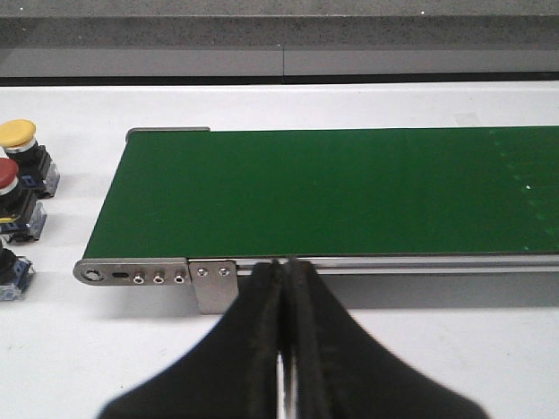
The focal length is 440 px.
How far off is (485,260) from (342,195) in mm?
115

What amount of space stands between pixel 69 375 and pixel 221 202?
168 mm

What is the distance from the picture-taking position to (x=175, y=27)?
21.28 inches

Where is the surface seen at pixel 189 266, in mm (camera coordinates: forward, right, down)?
(319, -65, 41)

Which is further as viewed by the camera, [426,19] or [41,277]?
[426,19]

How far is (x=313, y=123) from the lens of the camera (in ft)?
1.777

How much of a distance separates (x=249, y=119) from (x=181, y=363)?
0.501 metres

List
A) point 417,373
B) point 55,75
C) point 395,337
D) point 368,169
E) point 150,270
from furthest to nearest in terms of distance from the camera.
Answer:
point 55,75 → point 368,169 → point 395,337 → point 150,270 → point 417,373

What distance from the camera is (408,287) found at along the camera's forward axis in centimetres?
38.3

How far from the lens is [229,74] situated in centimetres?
59.7

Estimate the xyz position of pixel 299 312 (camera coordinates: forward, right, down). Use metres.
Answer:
(0.086, 0.004, 0.020)

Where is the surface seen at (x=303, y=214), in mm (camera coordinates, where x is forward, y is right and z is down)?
(346, 19, 4)

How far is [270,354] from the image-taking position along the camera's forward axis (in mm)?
70

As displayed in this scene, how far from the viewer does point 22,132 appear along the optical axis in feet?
1.342

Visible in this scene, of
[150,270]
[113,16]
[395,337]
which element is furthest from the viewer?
[113,16]

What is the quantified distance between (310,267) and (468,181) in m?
0.302

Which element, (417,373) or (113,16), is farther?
(113,16)

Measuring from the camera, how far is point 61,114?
55.4 centimetres

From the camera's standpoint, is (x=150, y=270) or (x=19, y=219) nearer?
(x=150, y=270)

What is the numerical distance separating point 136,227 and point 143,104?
0.925ft

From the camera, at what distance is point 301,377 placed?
0.077 m

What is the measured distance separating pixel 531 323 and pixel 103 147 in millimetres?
461

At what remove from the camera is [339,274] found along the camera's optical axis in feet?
1.082
